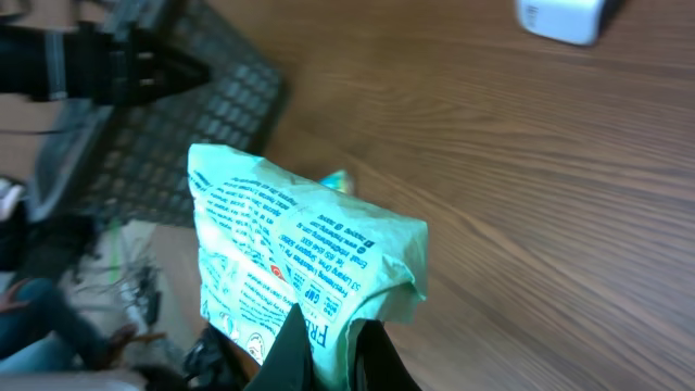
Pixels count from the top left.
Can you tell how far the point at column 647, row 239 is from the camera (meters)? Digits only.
0.299
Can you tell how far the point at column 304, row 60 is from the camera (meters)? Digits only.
0.719
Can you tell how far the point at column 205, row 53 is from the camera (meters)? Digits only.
0.535
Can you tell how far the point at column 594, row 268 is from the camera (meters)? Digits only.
0.315
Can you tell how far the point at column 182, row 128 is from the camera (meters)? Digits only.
0.558
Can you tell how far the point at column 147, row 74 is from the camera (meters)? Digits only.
0.324
